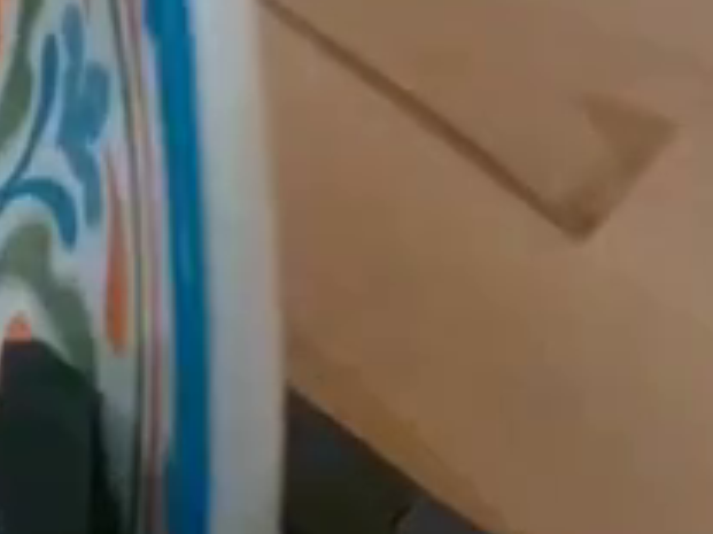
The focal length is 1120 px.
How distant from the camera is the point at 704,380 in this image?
0.447 ft

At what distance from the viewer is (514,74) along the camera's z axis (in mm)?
150

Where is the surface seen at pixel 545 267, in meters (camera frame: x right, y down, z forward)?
(0.022, 0.000, 0.146)

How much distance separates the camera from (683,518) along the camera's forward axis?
136mm

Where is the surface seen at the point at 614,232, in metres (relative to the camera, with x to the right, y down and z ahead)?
(0.029, -0.004, 0.142)

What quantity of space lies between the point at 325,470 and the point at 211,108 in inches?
1.17

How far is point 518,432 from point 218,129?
91mm

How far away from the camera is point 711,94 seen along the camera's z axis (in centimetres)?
13.8

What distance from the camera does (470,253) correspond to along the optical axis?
151 millimetres

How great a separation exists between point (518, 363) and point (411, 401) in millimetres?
15

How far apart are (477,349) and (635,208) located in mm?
25

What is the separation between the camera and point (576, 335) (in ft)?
0.47

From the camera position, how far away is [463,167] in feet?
0.50

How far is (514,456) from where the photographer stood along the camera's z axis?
0.15 meters

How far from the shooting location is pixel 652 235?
14.0cm

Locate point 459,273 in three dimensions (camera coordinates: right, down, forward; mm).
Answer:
(12, 1, 151)
